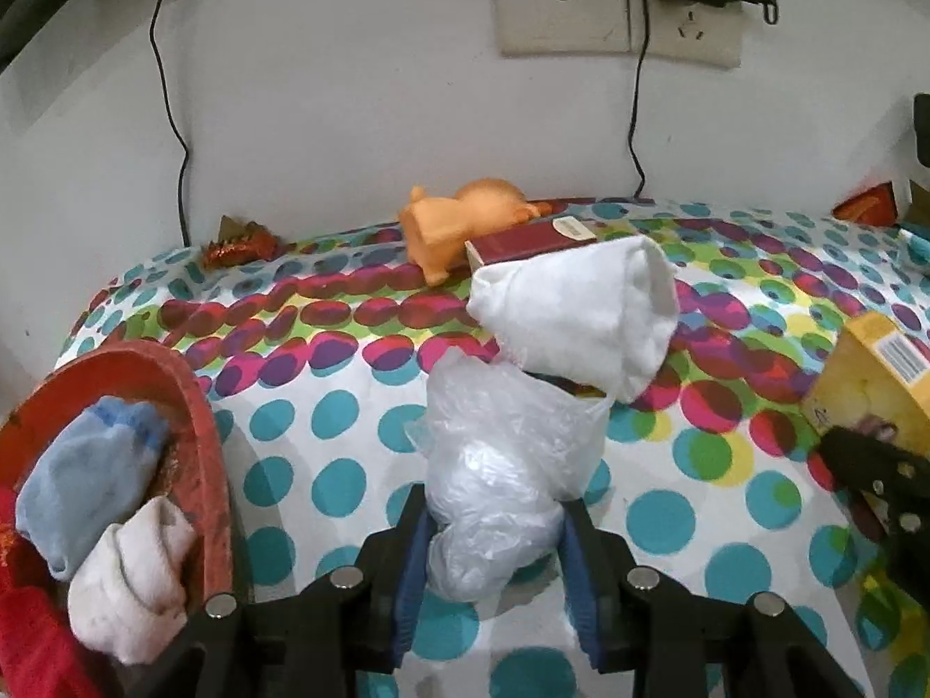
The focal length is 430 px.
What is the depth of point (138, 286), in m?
0.255
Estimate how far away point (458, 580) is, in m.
0.090
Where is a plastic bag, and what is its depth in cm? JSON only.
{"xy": [510, 446], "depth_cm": 9.9}
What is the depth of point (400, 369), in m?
0.192
